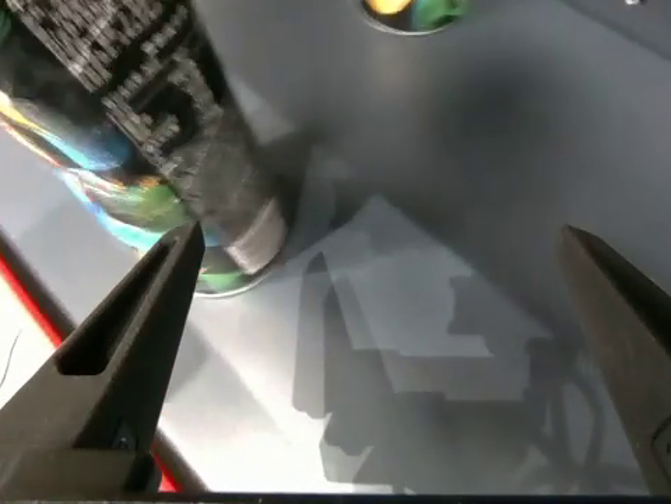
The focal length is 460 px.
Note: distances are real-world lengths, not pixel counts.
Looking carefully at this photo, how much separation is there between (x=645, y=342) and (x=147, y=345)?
0.094 meters

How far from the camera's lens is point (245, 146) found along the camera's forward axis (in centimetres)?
15.9

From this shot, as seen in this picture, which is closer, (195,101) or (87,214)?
(195,101)

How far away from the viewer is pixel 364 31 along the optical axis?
0.263 m

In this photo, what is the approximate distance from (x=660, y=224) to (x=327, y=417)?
0.571ft

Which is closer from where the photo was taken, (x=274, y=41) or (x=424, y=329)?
(x=424, y=329)

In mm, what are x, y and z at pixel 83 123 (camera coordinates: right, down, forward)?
(-59, -30, 108)

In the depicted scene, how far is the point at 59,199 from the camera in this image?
0.796 ft

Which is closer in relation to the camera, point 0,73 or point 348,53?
point 0,73

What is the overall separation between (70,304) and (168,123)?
0.455 feet

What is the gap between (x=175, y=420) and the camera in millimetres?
197

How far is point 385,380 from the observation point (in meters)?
0.194

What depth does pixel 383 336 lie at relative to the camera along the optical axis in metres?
0.200

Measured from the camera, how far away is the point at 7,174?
0.828 feet

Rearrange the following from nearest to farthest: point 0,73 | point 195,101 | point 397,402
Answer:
point 0,73 → point 195,101 → point 397,402

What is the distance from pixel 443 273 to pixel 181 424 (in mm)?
132

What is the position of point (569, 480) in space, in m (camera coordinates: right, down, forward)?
(0.091, 0.089, 0.173)

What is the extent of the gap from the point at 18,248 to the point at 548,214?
26.1 centimetres

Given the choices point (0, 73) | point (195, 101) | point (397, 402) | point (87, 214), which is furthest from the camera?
point (87, 214)

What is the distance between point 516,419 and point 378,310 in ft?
0.237

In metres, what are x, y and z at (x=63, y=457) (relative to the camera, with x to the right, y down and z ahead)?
(-0.036, 0.027, 0.061)

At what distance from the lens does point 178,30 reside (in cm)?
11.1

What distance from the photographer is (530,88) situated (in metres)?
0.236
